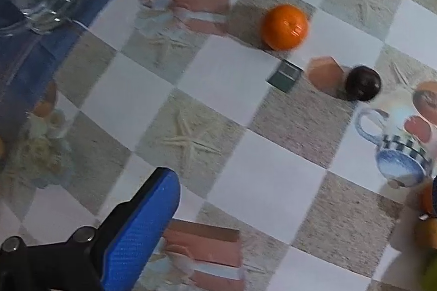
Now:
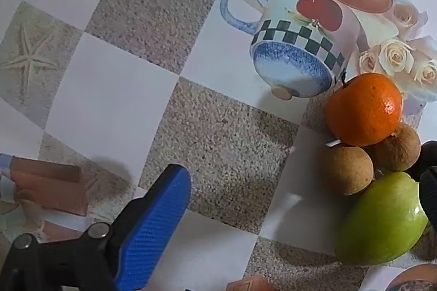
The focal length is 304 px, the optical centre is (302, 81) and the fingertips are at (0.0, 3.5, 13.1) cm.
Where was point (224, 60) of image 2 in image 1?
[357, 161]
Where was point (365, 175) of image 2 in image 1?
out of view
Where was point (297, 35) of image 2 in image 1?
[404, 146]
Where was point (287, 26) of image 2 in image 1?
[398, 139]
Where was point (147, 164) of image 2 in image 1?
[300, 230]
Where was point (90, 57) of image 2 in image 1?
[253, 149]
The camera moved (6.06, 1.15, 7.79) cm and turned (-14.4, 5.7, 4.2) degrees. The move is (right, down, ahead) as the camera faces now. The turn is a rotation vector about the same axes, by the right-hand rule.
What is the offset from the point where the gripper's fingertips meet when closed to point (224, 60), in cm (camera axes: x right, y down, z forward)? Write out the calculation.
Same point in image 1: (357, 161)
Lens distortion: small
Corrected for the turn = (357, 161) rotated by (14.4, -5.7, -4.2) degrees = (328, 79)
Disparity in x = 328 − 224 = 104 px
Pixels from centre = 328 − 302 = 26 px
Depth = (focal length × move right − pixels from centre × move ahead) / disparity = (304 × 6.06 − 26 × 7.79) / 104 = (1842.24 − 202.54) / 104 = 1639.7 / 104 = 15.8 cm
Right of the camera = (x − centre x) × depth / focal length = (224 − 302) × 15.8 / 304 = -4.1 cm
Down from the camera = (y − centre y) × depth / focal length = (60 − 81) × 15.8 / 304 = -1.1 cm
From the fingertips = (right, down, depth) − fingertips = (-4.1, -1.1, 15.8) − (0.0, 3.5, 13.1) = (-4.1, -4.6, 2.7) cm
Between the fingers? no
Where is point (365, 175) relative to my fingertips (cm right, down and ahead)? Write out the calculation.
Same point in image 1: out of view, so can't triangulate
Estimated depth ≈ 13.4 cm
Right of the camera ≈ 2.9 cm
Down from the camera ≈ 4.4 cm
From the fingertips = (right, down, depth) − fingertips = (2.9, 4.4, 13.4) − (0.0, 3.5, 13.1) = (2.9, 0.9, 0.3) cm
Between the fingers? maybe
